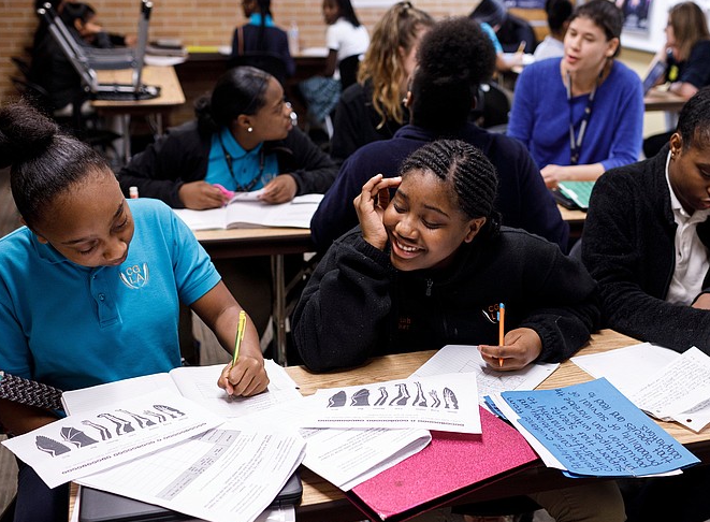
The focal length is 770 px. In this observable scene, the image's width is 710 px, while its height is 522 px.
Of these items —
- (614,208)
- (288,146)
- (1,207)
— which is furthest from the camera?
(1,207)

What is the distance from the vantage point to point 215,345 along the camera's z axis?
3.23 meters

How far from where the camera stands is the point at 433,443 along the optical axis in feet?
4.02

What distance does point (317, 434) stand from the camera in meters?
1.24

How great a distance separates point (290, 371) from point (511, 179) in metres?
0.92

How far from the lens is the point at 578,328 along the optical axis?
1583 millimetres

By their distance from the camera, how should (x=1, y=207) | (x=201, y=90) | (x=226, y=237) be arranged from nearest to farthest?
(x=226, y=237) < (x=1, y=207) < (x=201, y=90)

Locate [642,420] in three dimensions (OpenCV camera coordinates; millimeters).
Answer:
(493, 273, 1304)

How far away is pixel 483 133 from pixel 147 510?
54.0 inches

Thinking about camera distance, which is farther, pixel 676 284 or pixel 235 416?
pixel 676 284

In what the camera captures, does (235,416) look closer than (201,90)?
Yes

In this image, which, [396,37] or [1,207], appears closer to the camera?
[396,37]

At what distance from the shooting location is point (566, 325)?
1.57 meters

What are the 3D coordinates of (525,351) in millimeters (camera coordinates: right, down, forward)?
(330, 176, 1480)

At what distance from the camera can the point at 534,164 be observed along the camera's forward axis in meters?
2.15

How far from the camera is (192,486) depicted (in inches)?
42.5

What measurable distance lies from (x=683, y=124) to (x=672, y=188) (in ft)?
0.50

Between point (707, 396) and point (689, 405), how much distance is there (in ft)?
0.17

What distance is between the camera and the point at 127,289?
4.94ft

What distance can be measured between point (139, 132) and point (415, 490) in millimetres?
6229

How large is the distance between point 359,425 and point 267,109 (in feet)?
5.03

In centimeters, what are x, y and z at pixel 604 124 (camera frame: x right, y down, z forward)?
(96, -53, 296)

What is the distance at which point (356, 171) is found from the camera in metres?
2.06
